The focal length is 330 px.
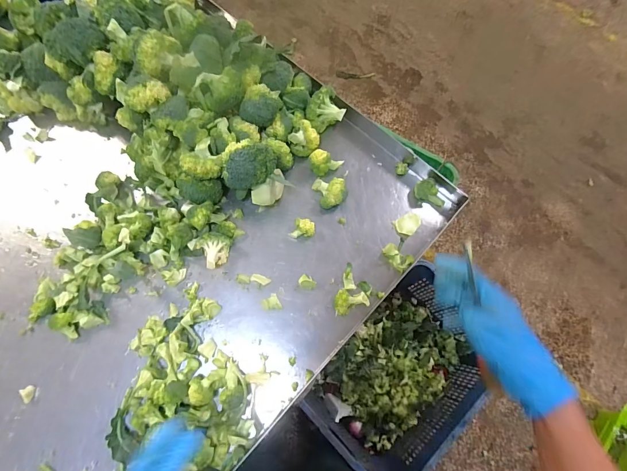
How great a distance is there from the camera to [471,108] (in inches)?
63.08

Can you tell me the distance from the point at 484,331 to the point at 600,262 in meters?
1.402

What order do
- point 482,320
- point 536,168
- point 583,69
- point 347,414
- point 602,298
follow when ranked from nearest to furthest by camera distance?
1. point 482,320
2. point 347,414
3. point 602,298
4. point 536,168
5. point 583,69

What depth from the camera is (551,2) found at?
175.7cm

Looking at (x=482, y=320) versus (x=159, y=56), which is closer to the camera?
(x=482, y=320)

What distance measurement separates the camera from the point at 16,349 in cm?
45.0

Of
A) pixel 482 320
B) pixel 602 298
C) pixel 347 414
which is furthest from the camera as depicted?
pixel 602 298

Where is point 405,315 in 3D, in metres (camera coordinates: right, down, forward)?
(0.336, 0.292, 1.197)

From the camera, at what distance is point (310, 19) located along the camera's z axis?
1.683 m

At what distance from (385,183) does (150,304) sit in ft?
1.317

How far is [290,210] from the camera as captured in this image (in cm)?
52.4

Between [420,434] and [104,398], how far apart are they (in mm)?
944

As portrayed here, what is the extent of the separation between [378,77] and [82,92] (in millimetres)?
1389

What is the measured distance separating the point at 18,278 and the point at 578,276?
171.1cm

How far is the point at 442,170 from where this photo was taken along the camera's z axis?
1.156 m

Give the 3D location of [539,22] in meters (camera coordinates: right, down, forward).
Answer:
(1.178, -1.109, 1.713)

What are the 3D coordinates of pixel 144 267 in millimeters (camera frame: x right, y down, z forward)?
(-251, 47, 487)

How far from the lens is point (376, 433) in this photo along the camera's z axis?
1.076 m

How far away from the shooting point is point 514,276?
51.42 inches

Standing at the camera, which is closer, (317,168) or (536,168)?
(317,168)

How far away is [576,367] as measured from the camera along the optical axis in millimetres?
1187

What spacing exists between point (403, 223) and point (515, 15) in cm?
191.1

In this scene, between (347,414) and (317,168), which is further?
(347,414)
